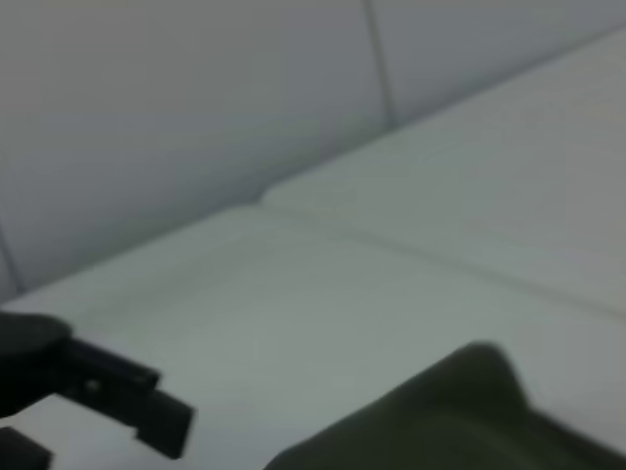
1. distance camera pixel <117, 321>
Give it in m.
0.670
2. What's the range from the camera to pixel <78, 140>, in m?
0.809
3. Pixel <515, 13> — depth, in m?
1.005
4. Quick one: pixel <38, 431> nearer the lens than pixel <613, 393>? Answer yes or no.
no
